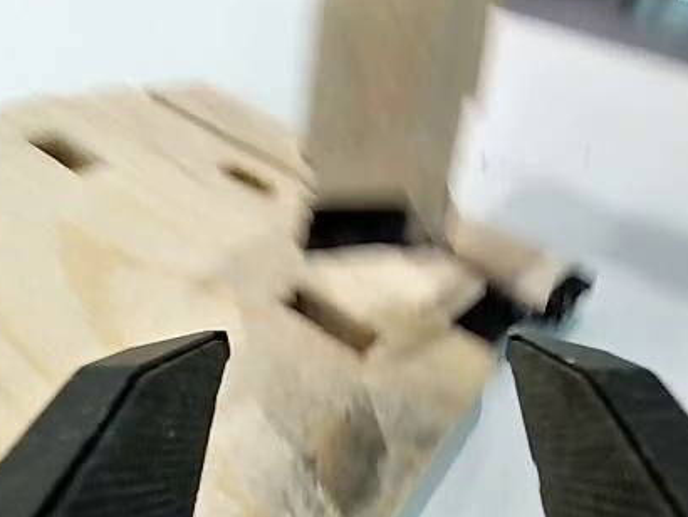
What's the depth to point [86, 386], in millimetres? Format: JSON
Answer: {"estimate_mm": 66}
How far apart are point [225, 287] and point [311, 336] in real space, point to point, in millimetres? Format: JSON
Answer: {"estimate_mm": 33}
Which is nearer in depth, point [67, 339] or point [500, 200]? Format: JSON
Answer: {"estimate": "point [67, 339]"}
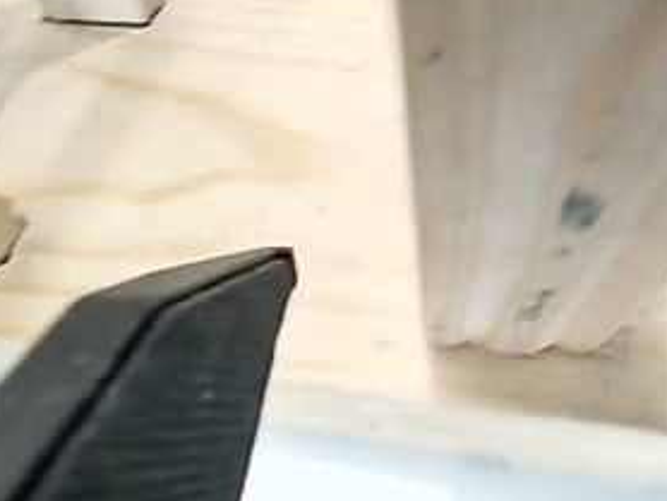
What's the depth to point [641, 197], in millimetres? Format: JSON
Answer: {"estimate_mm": 83}
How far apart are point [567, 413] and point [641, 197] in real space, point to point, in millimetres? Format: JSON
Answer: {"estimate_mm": 74}
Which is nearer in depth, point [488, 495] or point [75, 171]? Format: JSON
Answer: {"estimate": "point [488, 495]"}
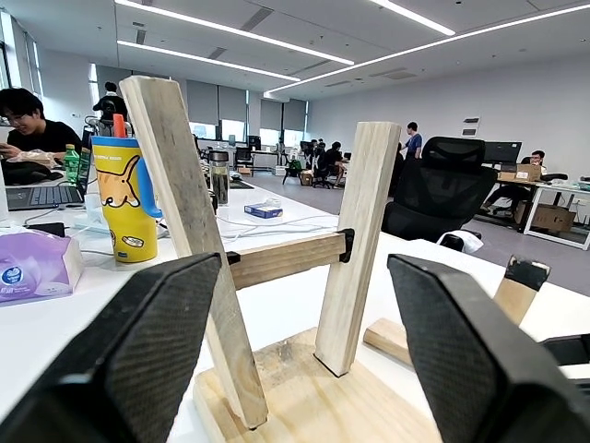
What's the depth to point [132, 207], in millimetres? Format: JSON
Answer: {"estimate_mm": 470}
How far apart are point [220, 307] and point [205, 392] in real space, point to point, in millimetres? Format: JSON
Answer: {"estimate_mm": 108}
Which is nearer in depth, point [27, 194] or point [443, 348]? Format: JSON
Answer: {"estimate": "point [443, 348]"}
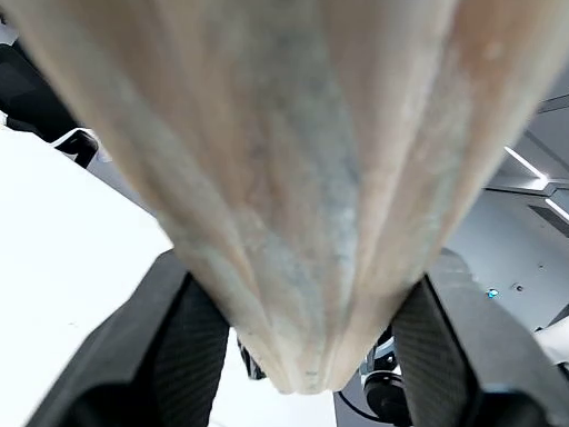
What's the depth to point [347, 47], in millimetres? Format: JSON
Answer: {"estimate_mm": 33}
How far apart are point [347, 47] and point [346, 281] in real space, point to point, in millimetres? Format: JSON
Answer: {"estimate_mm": 38}
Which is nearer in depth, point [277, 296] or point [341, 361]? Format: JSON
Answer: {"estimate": "point [277, 296]"}
